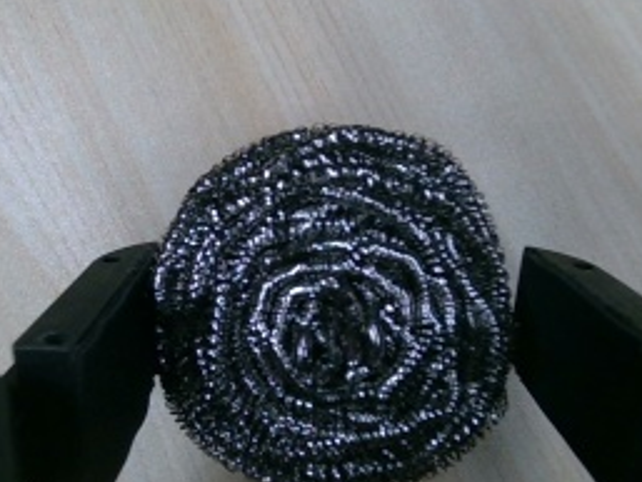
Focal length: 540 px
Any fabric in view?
no
From where the camera stands, is the spot at x=253, y=176 or the spot at x=475, y=126 closer? Answer in a sentence.
When the spot at x=253, y=176 and the spot at x=475, y=126 are compared by distance to the camera, the closer is the spot at x=253, y=176.
Quick one: depth of the spot at x=321, y=310? Answer in a sentence.
The z-distance from the camera to the spot at x=321, y=310 is 8.4 centimeters.
Kindly provide the distance between the spot at x=383, y=8 and the steel wool scourer @ x=330, y=313. Answer in a sentence.
The distance separating the spot at x=383, y=8 and the steel wool scourer @ x=330, y=313 is roughly 7.1 centimeters.
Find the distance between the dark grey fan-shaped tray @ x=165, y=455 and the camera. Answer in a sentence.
The camera can't see the dark grey fan-shaped tray from here.
